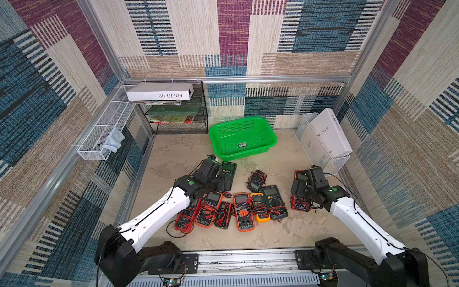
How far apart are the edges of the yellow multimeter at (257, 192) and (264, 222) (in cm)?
14.4
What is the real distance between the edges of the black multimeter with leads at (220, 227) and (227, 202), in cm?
11.6
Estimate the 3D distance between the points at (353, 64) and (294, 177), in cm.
65.2
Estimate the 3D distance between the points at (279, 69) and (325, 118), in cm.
35.5
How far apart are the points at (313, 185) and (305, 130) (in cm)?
51.2
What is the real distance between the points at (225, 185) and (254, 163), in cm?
37.8
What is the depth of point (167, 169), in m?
1.053
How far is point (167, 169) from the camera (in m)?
1.053
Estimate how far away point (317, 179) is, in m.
0.649
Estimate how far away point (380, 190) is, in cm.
81.9
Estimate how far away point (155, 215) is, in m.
0.460
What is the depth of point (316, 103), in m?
1.117
